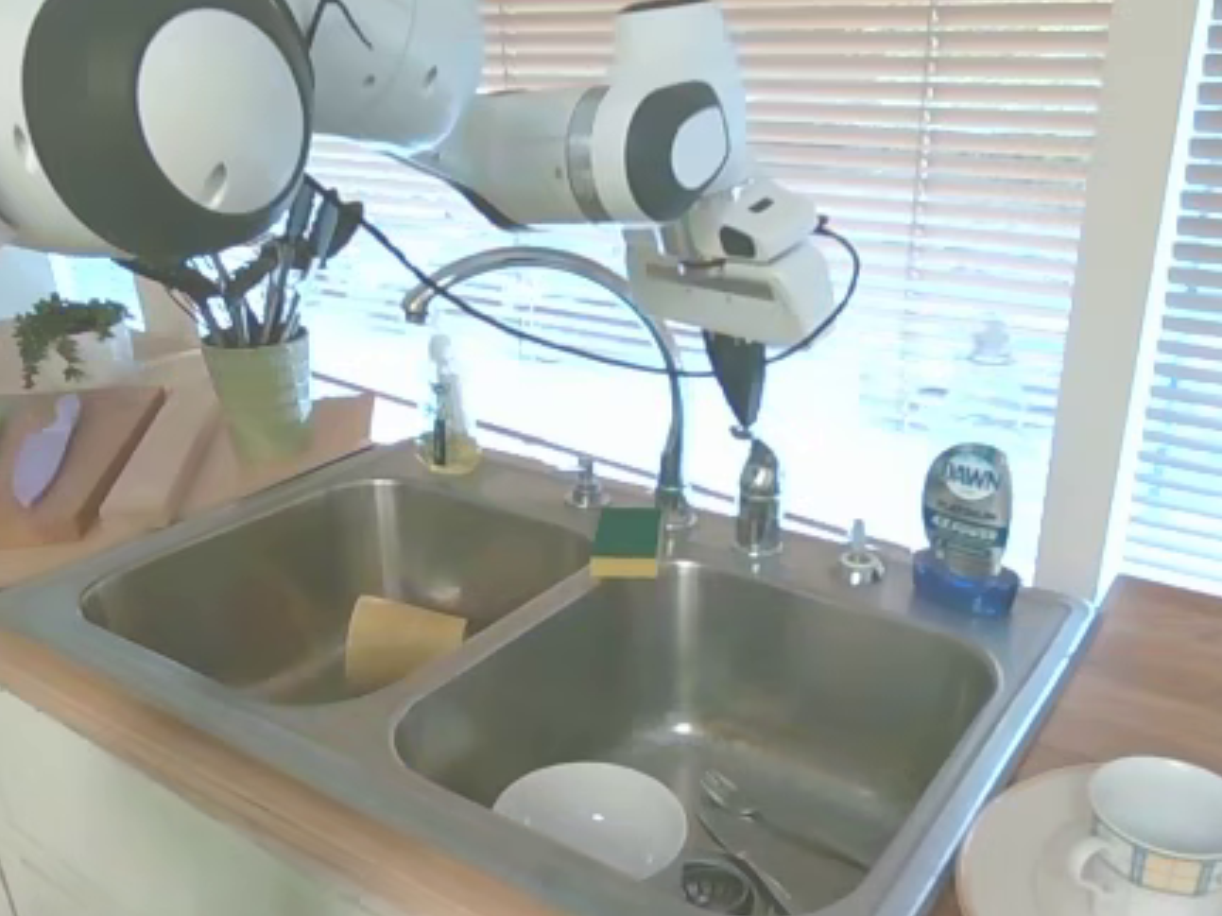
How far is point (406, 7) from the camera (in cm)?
50.6
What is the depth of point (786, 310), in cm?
81.6
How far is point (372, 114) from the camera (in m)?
0.536
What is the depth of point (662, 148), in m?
0.707
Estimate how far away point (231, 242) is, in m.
0.414
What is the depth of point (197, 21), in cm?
37.6
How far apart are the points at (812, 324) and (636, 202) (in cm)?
17.7
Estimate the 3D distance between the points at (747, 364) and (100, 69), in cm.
61.1
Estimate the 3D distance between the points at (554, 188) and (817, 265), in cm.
20.5
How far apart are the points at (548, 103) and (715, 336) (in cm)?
24.5
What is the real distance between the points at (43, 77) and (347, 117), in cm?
18.2
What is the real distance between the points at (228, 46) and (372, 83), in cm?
14.0
